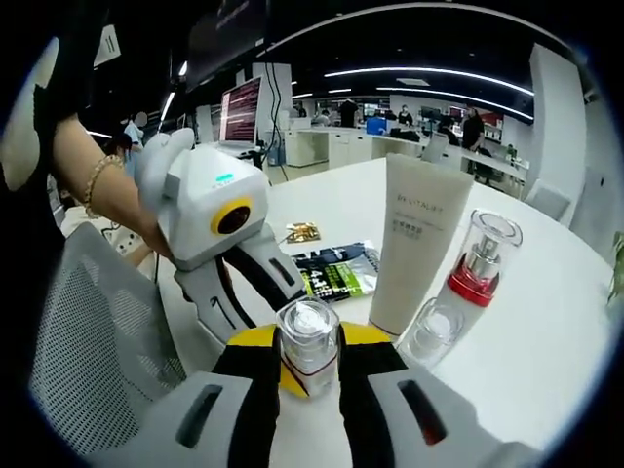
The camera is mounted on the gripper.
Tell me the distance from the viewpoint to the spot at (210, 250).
The spot at (210, 250) sits about 4.7 inches away.

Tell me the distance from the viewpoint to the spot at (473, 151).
The spot at (473, 151) sits about 82.2 inches away.

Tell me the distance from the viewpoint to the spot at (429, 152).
The spot at (429, 152) sits about 70.0 inches away.

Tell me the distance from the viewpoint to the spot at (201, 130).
The spot at (201, 130) sits about 166.0 inches away.

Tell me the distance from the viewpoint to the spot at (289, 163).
The spot at (289, 163) sits about 148.3 inches away.

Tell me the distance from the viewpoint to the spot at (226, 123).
The spot at (226, 123) sits about 27.7 inches away.

